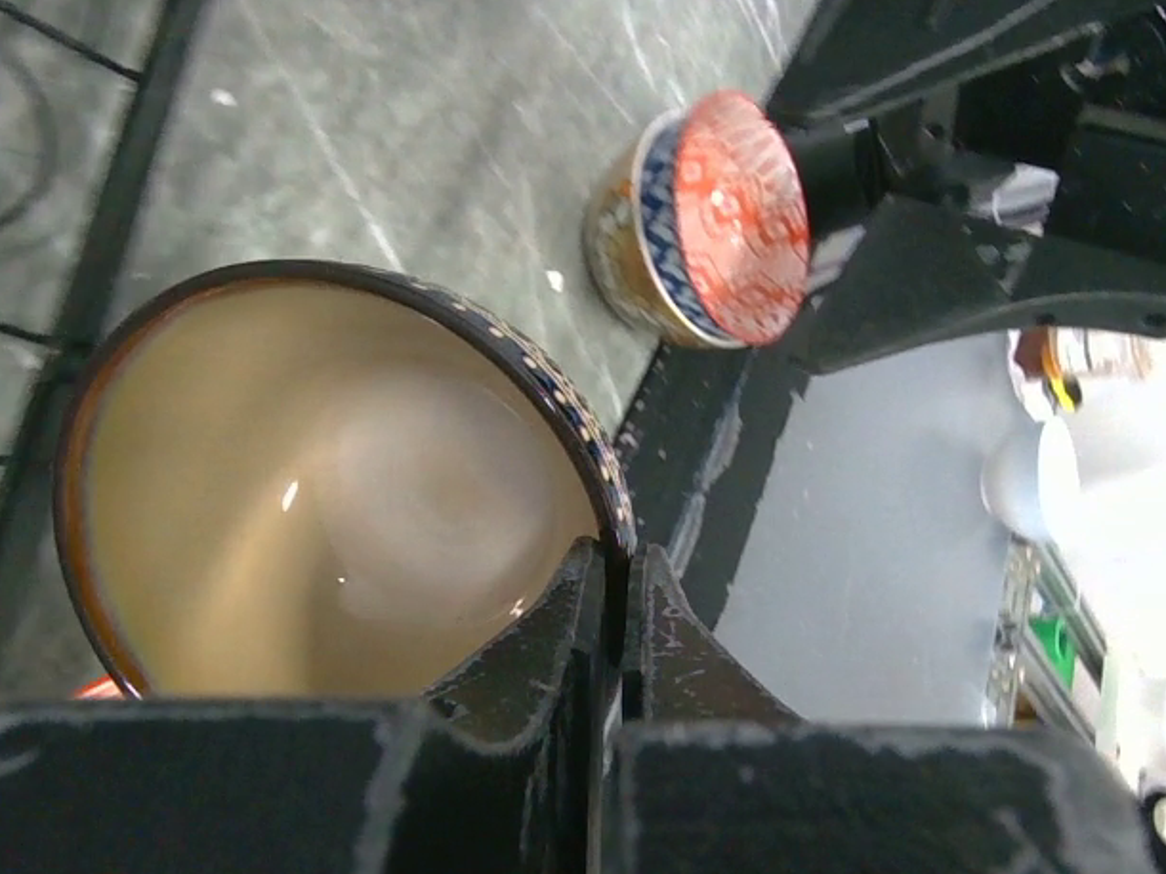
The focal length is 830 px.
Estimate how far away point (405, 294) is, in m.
0.132
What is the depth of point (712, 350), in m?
0.492
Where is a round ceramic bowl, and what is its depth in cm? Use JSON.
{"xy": [338, 476], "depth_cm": 17.4}
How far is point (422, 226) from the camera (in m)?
0.354
